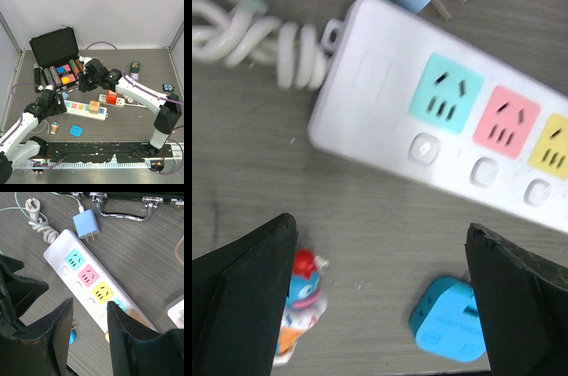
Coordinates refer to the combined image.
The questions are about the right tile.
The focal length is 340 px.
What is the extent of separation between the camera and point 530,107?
0.635ft

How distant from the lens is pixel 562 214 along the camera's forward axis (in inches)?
8.73

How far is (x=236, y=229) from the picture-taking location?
20.9 cm

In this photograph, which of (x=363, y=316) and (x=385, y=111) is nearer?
(x=385, y=111)

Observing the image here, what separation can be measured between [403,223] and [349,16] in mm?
131

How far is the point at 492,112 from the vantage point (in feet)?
0.621

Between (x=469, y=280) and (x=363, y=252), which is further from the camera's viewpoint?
(x=469, y=280)

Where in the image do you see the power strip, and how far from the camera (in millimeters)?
[369, 117], 175 millimeters

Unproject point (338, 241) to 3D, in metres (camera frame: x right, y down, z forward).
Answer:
(-0.028, 0.035, 0.225)

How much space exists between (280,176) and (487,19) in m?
0.158

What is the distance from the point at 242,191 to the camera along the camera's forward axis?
0.203m

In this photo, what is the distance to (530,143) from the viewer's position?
0.658ft

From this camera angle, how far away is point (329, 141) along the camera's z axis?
17.5cm

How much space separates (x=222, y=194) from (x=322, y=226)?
0.062m

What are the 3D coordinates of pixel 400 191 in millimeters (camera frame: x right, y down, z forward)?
(14, 2, 225)

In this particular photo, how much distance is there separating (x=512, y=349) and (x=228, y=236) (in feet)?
0.570

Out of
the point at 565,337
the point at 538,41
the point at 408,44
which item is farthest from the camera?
the point at 538,41

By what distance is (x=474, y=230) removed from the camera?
137 millimetres
